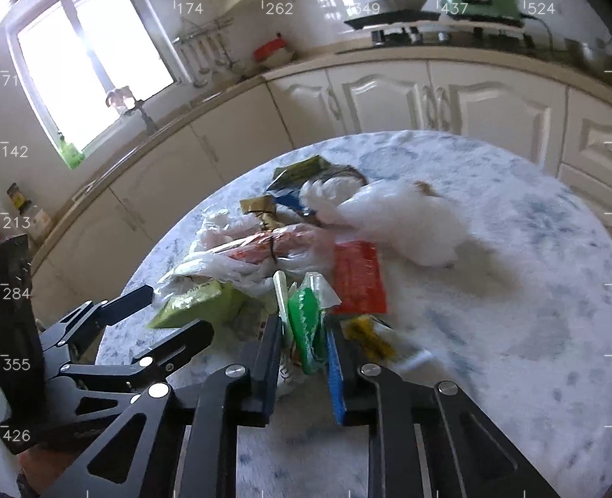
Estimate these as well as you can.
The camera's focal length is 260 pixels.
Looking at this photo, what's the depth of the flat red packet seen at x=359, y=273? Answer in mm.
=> 162 mm
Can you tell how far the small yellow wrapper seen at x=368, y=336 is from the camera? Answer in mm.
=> 134 mm
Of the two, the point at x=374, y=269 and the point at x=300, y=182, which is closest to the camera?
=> the point at x=374, y=269
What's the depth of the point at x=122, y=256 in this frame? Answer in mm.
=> 956 mm
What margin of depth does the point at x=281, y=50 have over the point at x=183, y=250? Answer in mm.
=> 1002 mm
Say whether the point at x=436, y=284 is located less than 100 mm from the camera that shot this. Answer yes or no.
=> no
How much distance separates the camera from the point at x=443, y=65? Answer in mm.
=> 482 mm
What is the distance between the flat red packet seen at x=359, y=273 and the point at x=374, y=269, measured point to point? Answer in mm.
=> 12 mm
